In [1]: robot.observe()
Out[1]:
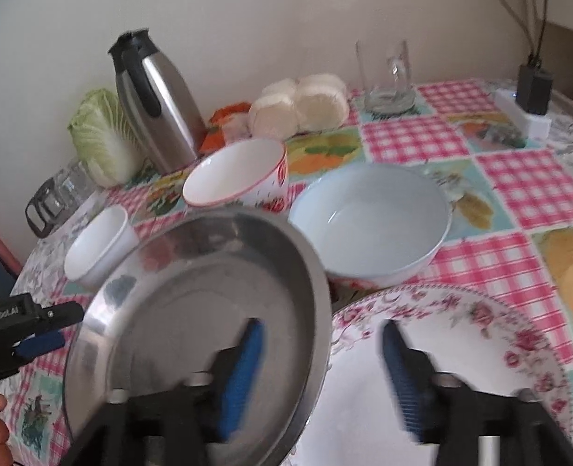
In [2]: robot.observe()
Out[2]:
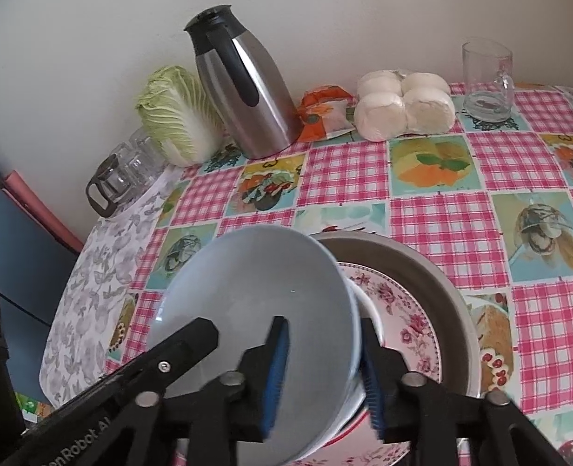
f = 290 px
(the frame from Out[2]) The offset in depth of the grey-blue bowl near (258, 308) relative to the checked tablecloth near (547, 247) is -5.0 cm.
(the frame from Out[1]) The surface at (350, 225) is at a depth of 22.0 cm.
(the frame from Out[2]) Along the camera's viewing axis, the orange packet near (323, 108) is 43.1 cm out.
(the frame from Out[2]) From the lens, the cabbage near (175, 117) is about 45.8 cm away.
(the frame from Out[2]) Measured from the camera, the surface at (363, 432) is 16.3 cm away.
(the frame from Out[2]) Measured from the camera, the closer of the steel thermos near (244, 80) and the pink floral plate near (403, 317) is the pink floral plate.
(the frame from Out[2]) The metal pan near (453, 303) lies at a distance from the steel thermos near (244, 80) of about 35.0 cm.
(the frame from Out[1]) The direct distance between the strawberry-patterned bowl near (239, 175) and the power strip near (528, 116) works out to 38.7 cm.
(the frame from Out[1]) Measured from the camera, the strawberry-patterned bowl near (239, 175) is 30.9 cm away.
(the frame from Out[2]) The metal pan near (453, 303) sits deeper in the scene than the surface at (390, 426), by 11.5 cm.
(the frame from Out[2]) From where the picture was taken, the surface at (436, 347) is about 15.8 cm away.
